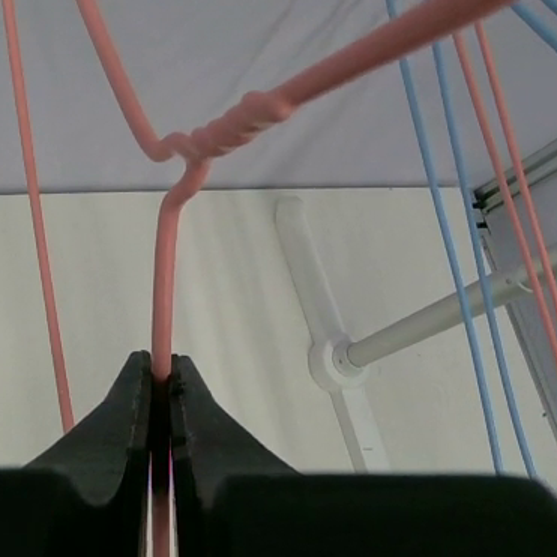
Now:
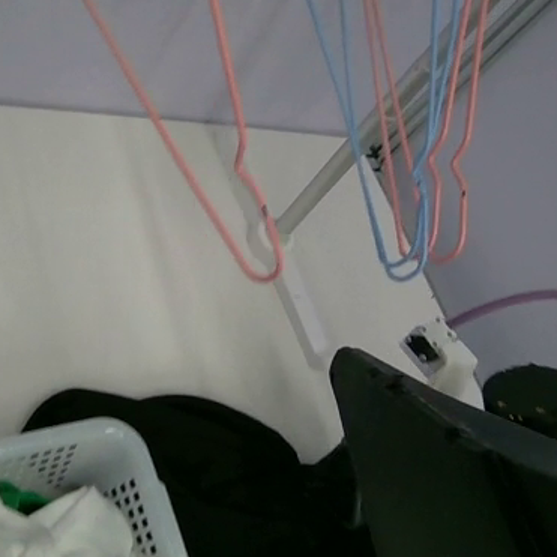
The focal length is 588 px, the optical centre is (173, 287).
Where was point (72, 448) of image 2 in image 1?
out of view
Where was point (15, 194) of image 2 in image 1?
[8, 330]
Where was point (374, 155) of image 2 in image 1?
[480, 205]
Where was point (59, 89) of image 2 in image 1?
[68, 173]
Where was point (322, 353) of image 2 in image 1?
hidden
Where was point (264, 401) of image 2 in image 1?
out of view
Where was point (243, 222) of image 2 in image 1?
[305, 335]
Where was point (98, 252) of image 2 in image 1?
hidden
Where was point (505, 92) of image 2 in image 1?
out of view
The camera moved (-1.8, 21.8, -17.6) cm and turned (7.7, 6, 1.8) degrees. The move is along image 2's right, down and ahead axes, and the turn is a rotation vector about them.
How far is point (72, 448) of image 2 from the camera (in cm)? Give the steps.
In image 1: out of view, so can't triangulate
Depth: about 46.5 cm
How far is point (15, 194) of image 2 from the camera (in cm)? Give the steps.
In image 1: (8, 330)
Lens distortion: small
Without the rotation = (8, 330) rotated by (-7.7, -6, -1.8) degrees = (-62, 420)
Shift in y = 420 - 194 = 226 px
Pixels from centre = 420 - 287 = 133 px
Depth = (focal length * move down - pixels from centre * move ahead) / shift = (588 * 21.8 - 133 * (-17.6)) / 226 = (12818.4 - (-2340.8)) / 226 = 15159.2 / 226 = 67.1 cm
